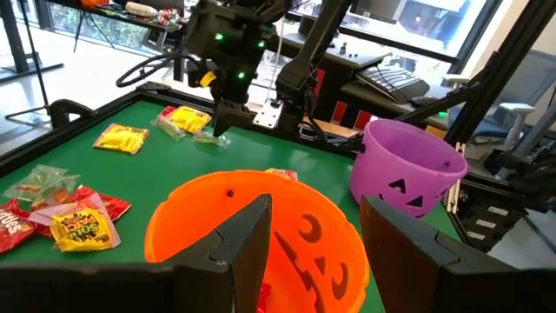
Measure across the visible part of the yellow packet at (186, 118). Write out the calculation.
True size: about 8.3 cm
Edge pixels: (170, 113), (205, 125)
Size in pixels = sqrt((205 - 170)^2 + (125 - 113)^2) = 37 px
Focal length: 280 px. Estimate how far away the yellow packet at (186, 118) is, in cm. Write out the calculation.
Depth = focal length * true size / size in pixels = 280 * 8.3 / 37 = 62.8 cm
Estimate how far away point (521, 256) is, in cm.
187.6
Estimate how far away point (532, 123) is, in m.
2.287
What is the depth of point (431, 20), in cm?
310.7
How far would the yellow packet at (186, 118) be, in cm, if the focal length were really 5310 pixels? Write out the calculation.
Depth = focal length * true size / size in pixels = 5310 * 8.3 / 37 = 1191.2 cm
